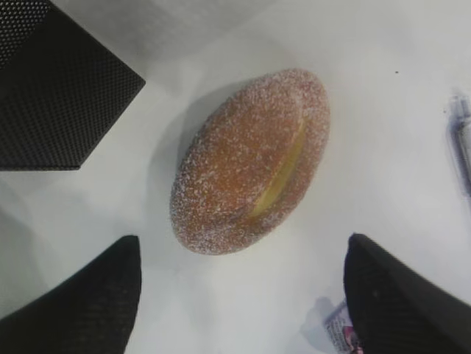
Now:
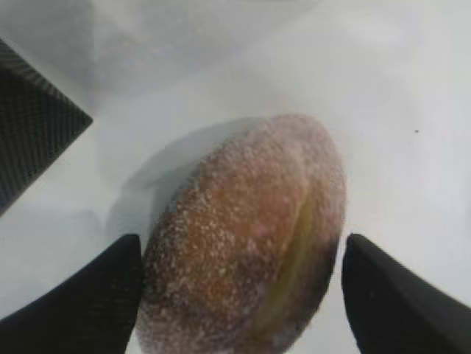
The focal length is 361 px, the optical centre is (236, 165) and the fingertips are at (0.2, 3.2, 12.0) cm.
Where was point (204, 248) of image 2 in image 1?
[228, 153]
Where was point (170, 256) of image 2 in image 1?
[205, 156]
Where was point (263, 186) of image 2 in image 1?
[271, 118]
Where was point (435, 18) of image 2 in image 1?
out of view
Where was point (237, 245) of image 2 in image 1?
[249, 155]
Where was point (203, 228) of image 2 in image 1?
[228, 141]
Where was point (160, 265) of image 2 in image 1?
[197, 162]
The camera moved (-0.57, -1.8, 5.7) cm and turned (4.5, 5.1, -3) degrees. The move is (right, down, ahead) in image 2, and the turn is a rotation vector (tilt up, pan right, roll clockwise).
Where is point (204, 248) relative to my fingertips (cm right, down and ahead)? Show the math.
Same point in image 1: (228, 153)
Lens distortion: small
With the camera's turn undone = (228, 153) rotated by (-4.5, -5.1, 3) degrees = (196, 180)
Shift in y = 180 − 248 = -68 px
Pixels from centre = 180 − 165 = 15 px
Depth = (focal length × move down − pixels from centre × move ahead) / shift = (361 × (-1.8) − 15 × 5.7) / (-68) = (-649.8 − 85.5) / (-68) = -735.3 / (-68) = 10.8 cm
Right of the camera = (x − centre x) × depth / focal length = (204 − 236) × 10.8 / 361 = -1.0 cm
Down from the camera = (y − centre y) × depth / focal length = (248 − 165) × 10.8 / 361 = 2.5 cm
From the fingertips = (right, down, depth) − fingertips = (-1.0, 2.5, 10.8) − (0.2, 3.2, 12.0) = (-1.2, -0.7, -1.2) cm
Between the fingers? maybe
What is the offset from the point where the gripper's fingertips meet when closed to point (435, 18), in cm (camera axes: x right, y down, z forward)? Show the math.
Same point in image 1: out of view, so can't triangulate
Depth by eye ≈ 18.1 cm
Right of the camera ≈ 9.9 cm
Down from the camera ≈ -7.2 cm
From the fingertips = (right, down, depth) − fingertips = (9.9, -7.2, 18.1) − (0.2, 3.2, 12.0) = (9.7, -10.4, 6.1) cm
Between the fingers? no
